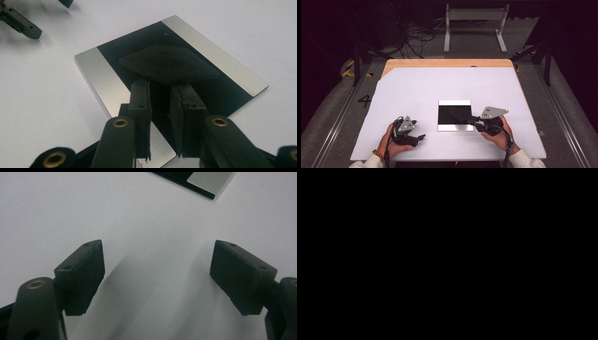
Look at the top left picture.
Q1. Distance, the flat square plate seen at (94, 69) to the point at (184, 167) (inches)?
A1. 5 in

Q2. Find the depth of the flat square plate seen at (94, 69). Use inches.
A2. 8 in

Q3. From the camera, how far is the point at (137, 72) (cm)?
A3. 20 cm

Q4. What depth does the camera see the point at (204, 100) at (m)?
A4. 0.18 m

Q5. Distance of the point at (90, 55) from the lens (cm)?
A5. 22 cm

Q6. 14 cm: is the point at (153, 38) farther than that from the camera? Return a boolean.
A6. true

